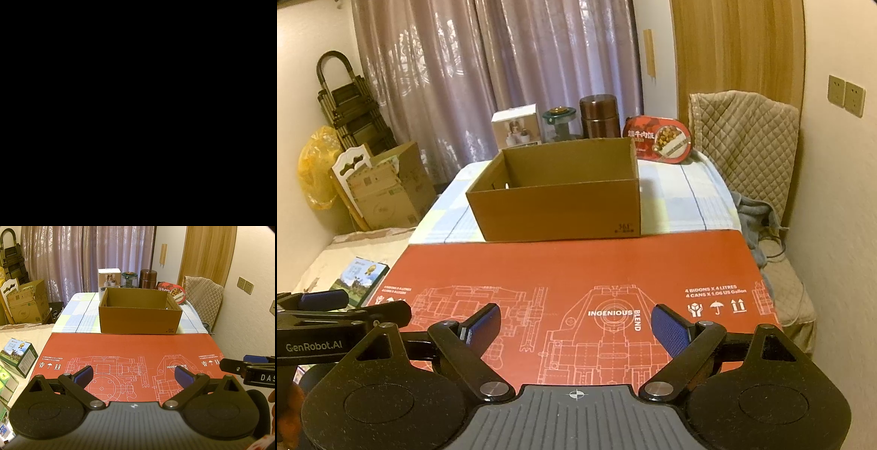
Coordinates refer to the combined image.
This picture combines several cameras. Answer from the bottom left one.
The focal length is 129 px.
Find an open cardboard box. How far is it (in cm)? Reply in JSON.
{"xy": [140, 319], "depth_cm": 49.9}
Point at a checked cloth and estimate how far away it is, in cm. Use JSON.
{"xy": [81, 315], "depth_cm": 62.4}
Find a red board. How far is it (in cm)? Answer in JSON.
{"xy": [131, 345], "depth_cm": 50.2}
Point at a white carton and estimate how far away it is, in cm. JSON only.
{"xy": [108, 278], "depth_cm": 68.0}
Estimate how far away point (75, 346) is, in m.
0.464
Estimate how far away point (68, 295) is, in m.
1.611
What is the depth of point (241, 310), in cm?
74.3
